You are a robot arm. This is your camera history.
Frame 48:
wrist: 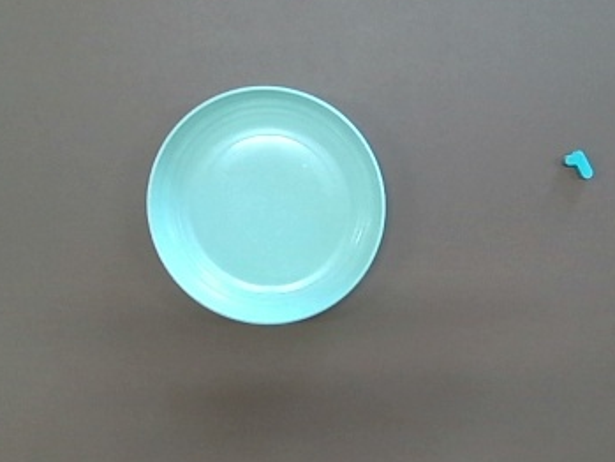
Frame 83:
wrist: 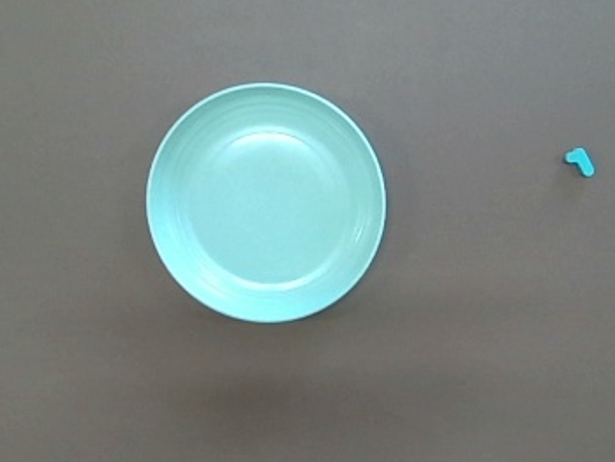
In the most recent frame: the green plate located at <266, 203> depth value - 586mm
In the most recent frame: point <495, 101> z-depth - 572mm
